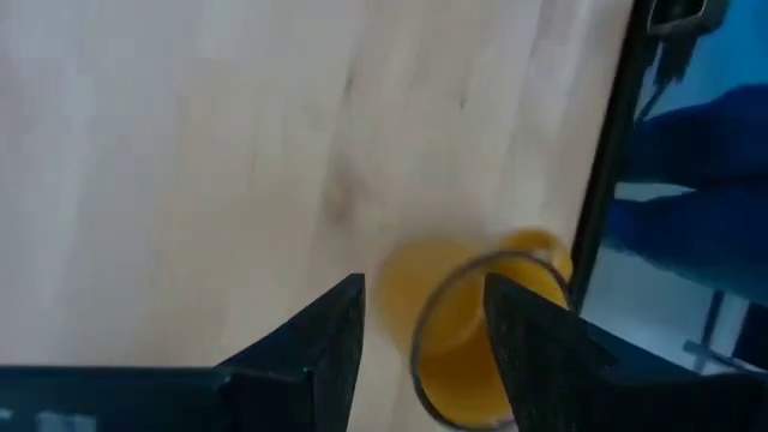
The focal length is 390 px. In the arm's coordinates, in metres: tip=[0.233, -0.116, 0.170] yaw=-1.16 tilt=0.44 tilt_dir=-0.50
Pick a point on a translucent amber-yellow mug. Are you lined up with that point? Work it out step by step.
Translucent amber-yellow mug: pixel (433, 271)
Going straight down, the gripper lands at: (315, 227)
Offset right in the image: about 0.083 m
Offset up in the image: about -0.034 m
Image right, in the arm's axes = (cos(yaw), sin(yaw)) = (cos(-1.16), sin(-1.16)) = (0.399, -0.917)
Image up, in the arm's axes = (-sin(yaw), cos(yaw)) = (0.917, 0.399)
Move = offset right * image right + offset up * image up = 0.083 * (0.399, -0.917) + (-0.034) * (0.917, 0.399) = (0.002, -0.090) m
Goal = tip + move = (0.233, -0.116) + (0.002, -0.090) = (0.235, -0.206) m
Distance to move = sqrt(0.002^2 + (-0.090)^2) = 0.090 m
Lined up (within 0.02 m)? 0.090 >= 0.02, so no
